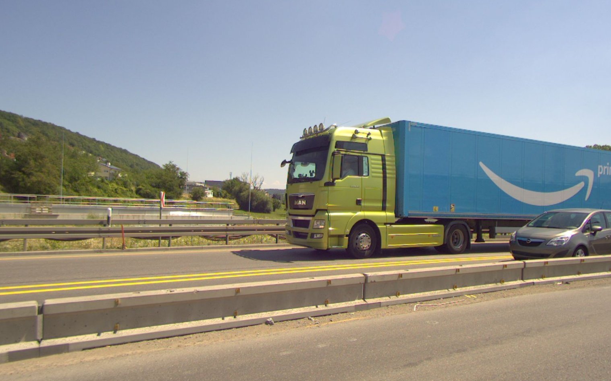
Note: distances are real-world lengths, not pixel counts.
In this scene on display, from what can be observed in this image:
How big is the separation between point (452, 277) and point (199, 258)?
5.98 meters

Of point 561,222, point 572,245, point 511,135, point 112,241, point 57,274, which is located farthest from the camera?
point 511,135

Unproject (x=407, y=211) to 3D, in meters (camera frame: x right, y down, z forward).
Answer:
(3.16, 0.65, 12.54)

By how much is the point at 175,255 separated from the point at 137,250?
1.46 metres

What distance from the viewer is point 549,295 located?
697 cm

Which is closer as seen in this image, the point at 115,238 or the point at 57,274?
the point at 57,274

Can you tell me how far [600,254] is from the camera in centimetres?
951

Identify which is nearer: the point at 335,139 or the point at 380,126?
the point at 335,139

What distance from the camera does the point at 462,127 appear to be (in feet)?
44.5

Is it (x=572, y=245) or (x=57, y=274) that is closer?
(x=57, y=274)

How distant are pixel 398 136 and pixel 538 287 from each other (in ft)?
19.3

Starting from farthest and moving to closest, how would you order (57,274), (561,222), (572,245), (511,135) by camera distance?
(511,135)
(561,222)
(572,245)
(57,274)

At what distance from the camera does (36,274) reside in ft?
23.8

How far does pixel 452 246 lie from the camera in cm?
1371

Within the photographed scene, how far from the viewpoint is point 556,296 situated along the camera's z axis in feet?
22.9

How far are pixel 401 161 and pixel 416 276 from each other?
638 cm

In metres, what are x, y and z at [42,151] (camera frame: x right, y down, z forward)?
(-52.86, -7.49, 77.51)

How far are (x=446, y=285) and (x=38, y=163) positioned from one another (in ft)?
296

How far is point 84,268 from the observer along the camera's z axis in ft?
25.7

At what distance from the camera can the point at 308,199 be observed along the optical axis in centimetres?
1213

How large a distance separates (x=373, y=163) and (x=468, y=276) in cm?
519

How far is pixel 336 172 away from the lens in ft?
36.7

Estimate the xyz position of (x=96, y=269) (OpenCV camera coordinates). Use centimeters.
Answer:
(-432, 158, 798)
